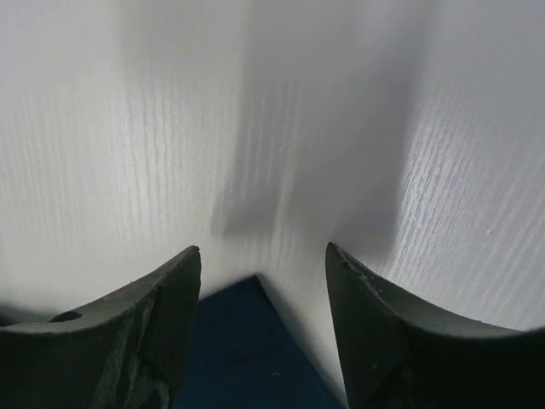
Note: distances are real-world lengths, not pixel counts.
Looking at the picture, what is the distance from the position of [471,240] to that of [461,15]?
83 mm

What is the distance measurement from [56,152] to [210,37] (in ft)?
0.32

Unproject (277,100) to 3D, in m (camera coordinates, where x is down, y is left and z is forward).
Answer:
(-0.042, -0.002, 0.130)

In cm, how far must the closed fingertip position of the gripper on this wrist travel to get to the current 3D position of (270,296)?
3.0

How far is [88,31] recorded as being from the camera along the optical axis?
136 mm

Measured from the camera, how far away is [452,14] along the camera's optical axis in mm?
108

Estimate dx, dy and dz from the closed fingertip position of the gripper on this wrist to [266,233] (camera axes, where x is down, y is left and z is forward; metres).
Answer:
(-0.008, -0.001, 0.005)

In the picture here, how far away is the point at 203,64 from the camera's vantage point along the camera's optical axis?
131 millimetres

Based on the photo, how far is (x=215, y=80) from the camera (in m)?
0.13

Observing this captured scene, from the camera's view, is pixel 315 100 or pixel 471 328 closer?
pixel 471 328

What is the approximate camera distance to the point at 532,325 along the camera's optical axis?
14.1 centimetres

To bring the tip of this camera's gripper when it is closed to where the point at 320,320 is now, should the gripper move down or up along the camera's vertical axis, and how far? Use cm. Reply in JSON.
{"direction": "down", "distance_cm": 3.6}

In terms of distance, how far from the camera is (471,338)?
45 mm

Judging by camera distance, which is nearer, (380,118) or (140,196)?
(380,118)

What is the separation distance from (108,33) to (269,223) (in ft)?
0.34

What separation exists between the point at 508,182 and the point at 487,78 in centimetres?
3.9

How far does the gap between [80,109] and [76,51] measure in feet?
0.08

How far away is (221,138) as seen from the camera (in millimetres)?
141

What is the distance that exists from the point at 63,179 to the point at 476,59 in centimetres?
18.7

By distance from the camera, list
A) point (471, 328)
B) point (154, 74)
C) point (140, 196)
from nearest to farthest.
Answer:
point (471, 328) < point (154, 74) < point (140, 196)

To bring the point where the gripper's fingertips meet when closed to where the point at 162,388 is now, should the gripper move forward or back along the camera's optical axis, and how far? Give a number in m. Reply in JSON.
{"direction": "back", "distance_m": 0.058}

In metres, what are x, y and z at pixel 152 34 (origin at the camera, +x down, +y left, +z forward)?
(-0.068, 0.047, 0.131)

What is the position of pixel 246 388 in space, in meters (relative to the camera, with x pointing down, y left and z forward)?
(0.105, 0.015, 0.192)

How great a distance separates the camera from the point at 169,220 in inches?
6.43

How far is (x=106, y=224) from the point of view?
0.17 m

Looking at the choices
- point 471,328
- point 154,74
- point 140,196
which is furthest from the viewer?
point 140,196

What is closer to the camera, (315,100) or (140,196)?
(315,100)
